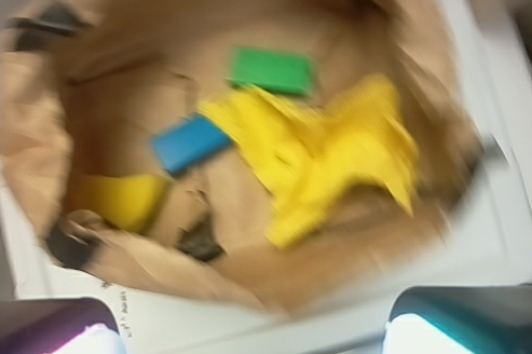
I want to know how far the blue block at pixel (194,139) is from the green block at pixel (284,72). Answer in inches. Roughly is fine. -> 3 inches.
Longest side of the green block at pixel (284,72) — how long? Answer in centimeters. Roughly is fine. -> 6 centimeters.
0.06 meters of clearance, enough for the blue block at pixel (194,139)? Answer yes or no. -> Yes.
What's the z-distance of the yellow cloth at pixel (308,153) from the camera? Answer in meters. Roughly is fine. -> 0.26 meters.
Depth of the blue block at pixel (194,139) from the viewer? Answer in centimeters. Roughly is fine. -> 27 centimeters.
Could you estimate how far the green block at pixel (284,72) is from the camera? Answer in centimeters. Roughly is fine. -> 28 centimeters.
